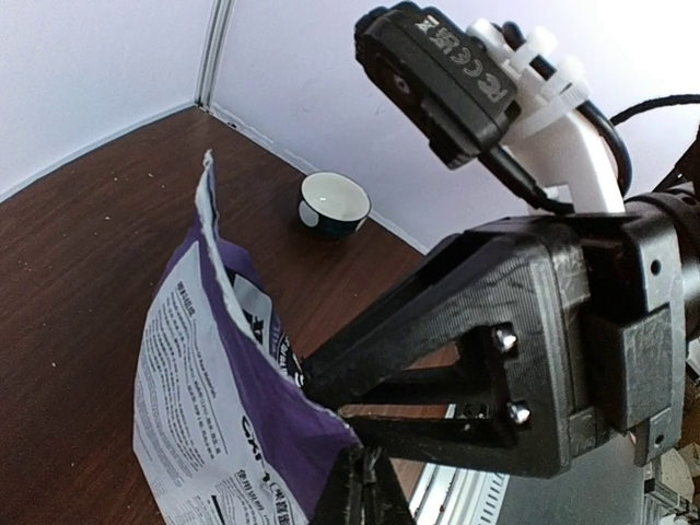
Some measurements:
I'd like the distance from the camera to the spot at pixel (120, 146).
Approx. 526 mm
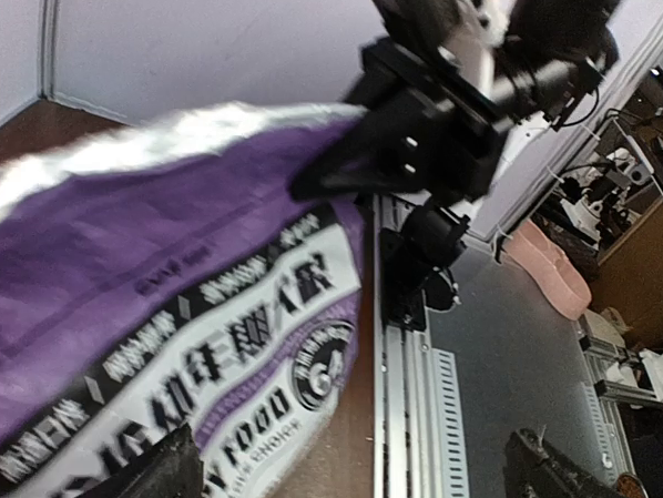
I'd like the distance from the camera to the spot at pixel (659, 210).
Approx. 2048 mm
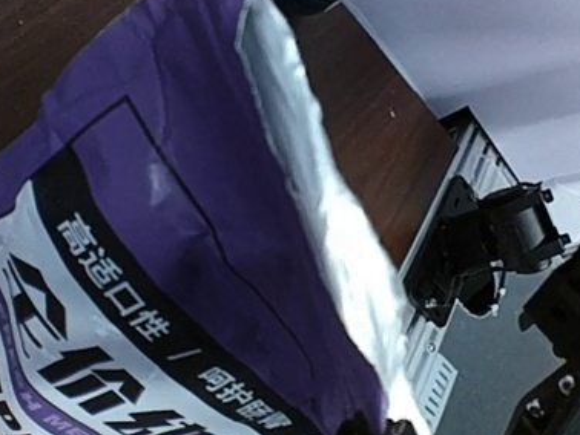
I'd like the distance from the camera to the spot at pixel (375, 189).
Approx. 540 mm
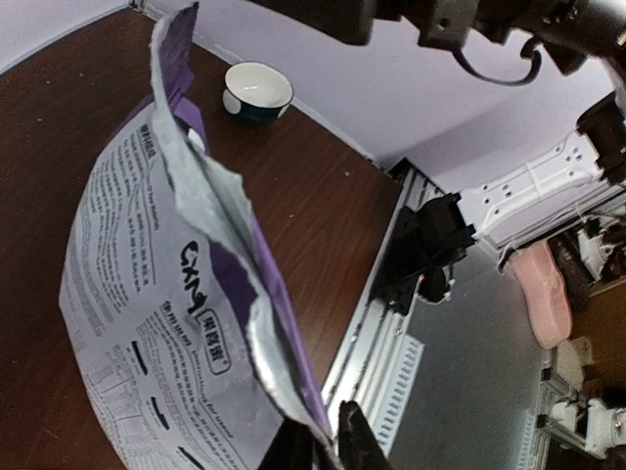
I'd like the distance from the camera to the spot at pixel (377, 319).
Approx. 458 mm
